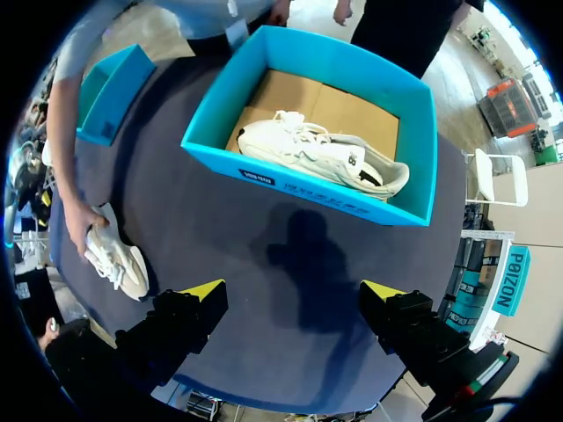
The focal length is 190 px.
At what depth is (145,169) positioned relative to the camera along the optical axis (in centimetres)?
32.4

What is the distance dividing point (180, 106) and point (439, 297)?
2.837ft

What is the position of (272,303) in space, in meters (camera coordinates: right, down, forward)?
(-0.044, 0.176, 0.341)

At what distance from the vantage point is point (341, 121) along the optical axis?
1.168 ft

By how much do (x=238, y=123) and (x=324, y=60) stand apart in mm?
229

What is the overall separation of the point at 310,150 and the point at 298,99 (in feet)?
0.63

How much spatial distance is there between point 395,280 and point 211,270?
0.40m

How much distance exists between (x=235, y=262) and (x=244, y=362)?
0.864 ft

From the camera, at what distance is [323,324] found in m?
0.35

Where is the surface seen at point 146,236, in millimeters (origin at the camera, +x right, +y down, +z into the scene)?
(-336, 47, 321)

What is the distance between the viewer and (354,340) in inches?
13.84

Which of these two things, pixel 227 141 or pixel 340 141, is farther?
pixel 227 141

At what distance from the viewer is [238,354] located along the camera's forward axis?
13.01 inches

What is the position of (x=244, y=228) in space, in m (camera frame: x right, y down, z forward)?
(-0.094, 0.023, 0.341)

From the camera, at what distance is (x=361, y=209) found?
0.909 ft

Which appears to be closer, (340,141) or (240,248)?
(340,141)

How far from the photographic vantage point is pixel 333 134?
257 mm

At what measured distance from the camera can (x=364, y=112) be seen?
0.36 m

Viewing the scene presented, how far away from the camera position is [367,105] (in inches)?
14.21

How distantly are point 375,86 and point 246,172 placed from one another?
337mm
